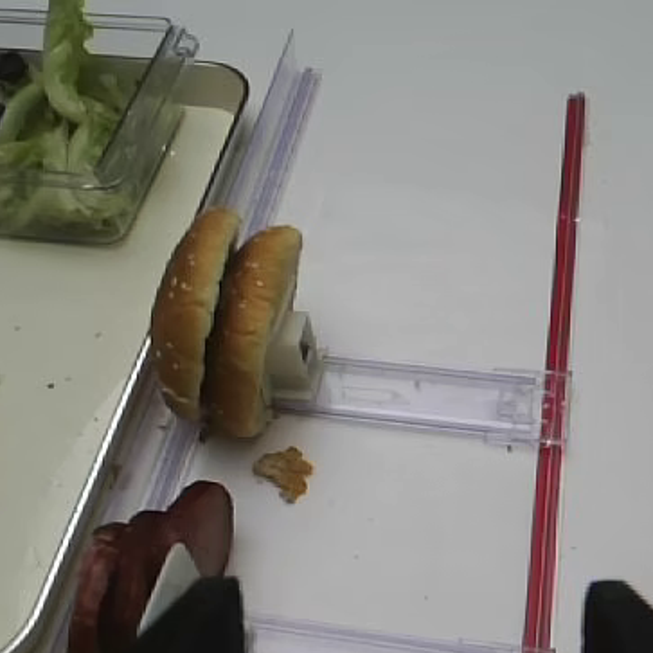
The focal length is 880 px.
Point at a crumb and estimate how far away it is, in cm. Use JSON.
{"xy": [285, 468], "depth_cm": 38.3}
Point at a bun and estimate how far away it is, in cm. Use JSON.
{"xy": [187, 292], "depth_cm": 32.0}
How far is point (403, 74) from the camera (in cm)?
54.3
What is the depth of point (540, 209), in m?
0.47
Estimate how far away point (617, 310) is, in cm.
43.2
